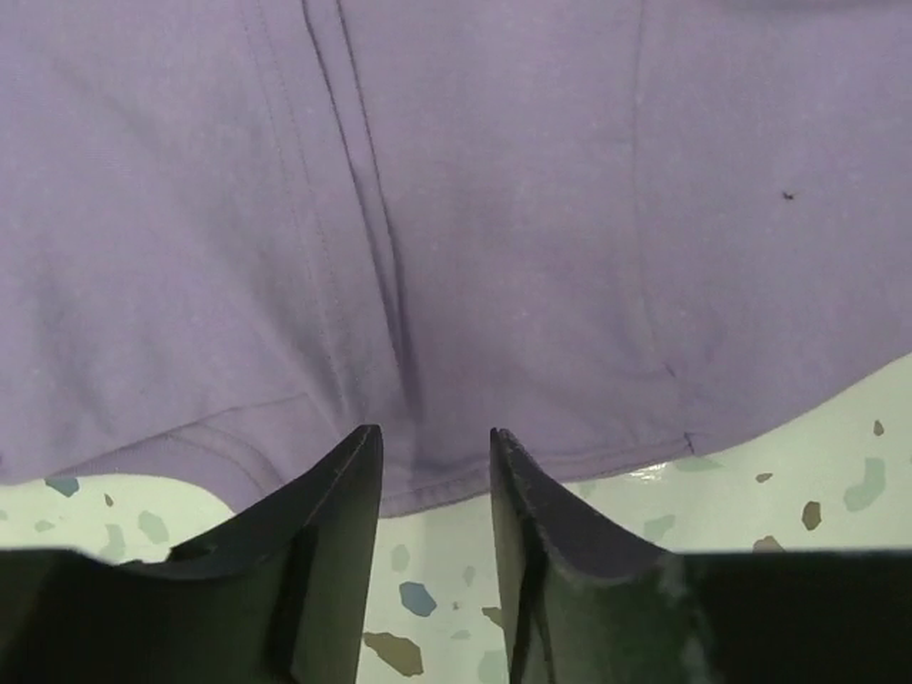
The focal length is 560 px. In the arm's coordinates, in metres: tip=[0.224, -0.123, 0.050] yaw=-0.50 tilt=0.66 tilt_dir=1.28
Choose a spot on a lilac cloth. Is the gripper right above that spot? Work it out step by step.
Lilac cloth: at (603, 228)
Spot straight below the gripper: (458, 394)
Gap right in the picture ≈ 0.046 m
Gap up in the picture ≈ 0.056 m
Picture right, in the arm's axes = (cos(yaw), sin(yaw)) = (cos(-0.50), sin(-0.50)) = (0.878, -0.479)
Picture up, in the arm's axes = (-sin(yaw), cos(yaw)) = (0.479, 0.878)
Move = gap right × picture right + gap up × picture up = 0.046 × (0.878, -0.479) + 0.056 × (0.479, 0.878) = (0.067, 0.027) m
Target = tip + move = (0.224, -0.123) + (0.067, 0.027) = (0.291, -0.096) m
Distance to move = √(0.067² + 0.027²) = 0.072 m
Lined up (within 0.02 m)? 0.072 ≥ 0.02, so no
